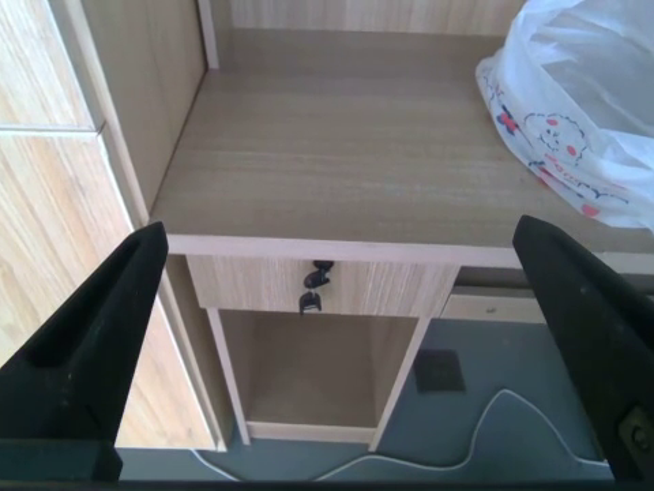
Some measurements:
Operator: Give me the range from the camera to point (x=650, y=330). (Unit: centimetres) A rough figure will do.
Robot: 9 centimetres
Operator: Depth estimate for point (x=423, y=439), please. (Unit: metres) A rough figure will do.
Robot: 0.97 metres
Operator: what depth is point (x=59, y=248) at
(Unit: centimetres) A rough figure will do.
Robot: 42 centimetres
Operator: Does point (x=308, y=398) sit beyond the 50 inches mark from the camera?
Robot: no
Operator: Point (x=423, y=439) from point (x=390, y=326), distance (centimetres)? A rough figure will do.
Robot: 38 centimetres
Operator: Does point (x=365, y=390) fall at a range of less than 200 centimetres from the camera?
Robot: yes
